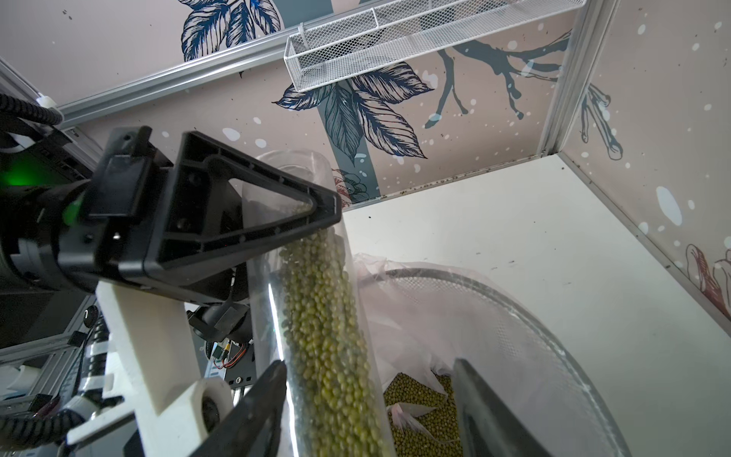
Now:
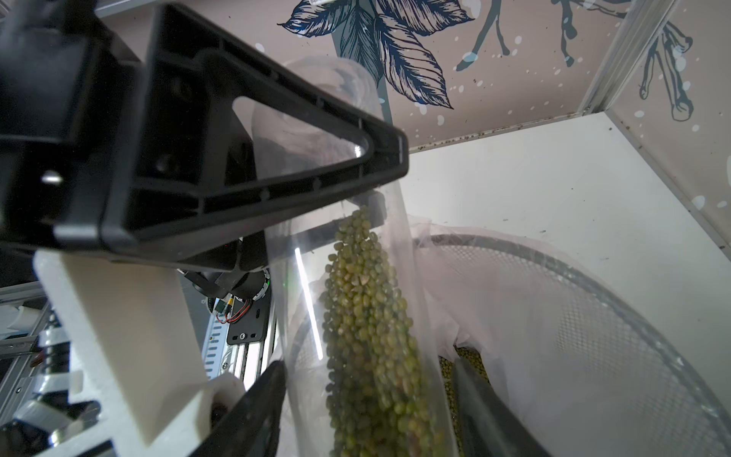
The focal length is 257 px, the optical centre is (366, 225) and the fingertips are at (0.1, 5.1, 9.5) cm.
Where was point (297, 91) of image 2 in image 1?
[266, 173]
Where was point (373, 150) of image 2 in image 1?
[316, 206]
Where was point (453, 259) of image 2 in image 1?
[405, 289]
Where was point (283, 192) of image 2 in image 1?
[255, 236]
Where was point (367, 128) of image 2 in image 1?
[313, 192]
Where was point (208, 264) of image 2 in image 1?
[207, 294]
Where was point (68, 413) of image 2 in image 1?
[100, 405]
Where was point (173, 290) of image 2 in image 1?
[181, 317]
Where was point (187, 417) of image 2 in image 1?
[186, 396]
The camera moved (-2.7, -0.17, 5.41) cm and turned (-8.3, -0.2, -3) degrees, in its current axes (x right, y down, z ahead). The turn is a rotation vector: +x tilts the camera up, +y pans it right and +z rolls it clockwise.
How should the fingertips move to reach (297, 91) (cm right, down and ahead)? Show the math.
Same point in image 1: (266, 173)
Lens distortion: small, but non-square pixels can throw off triangulation
Depth by eye ≈ 8.4 cm
Right of the camera ≈ -2.3 cm
Down from the camera ≈ -4.1 cm
Offset = (right, down, depth) - fingertips = (-2.3, -4.1, 8.4) - (0.1, 5.1, 9.5) = (-2.4, -9.2, -1.1) cm
Between the fingers? no
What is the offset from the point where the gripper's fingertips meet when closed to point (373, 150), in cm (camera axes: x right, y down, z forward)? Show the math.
Same point in image 1: (316, 206)
Lens distortion: small
Corrected for the turn = (316, 206) rotated by (8.3, 0.2, 3) degrees = (318, 165)
Parallax in x = 318 - 373 = -55 px
Pixels from centre = 318 - 366 = -48 px
Depth = (focal length · move right - pixels from centre · move ahead) / parallax = (257 · (-2.7) - (-48) · 5.41) / (-55) = (-693.9 - (-259.68)) / (-55) = -434.22 / (-55) = 7.9 cm
Right of the camera = (x - centre x) · depth / focal length = (373 - 366) · 7.9 / 257 = 0.2 cm
Down from the camera = (y - centre y) · depth / focal length = (150 - 225) · 7.9 / 257 = -2.3 cm
Offset = (right, down, depth) - fingertips = (0.2, -2.3, 7.9) - (0.1, 5.1, 9.5) = (0.1, -7.4, -1.6) cm
Between the fingers? no
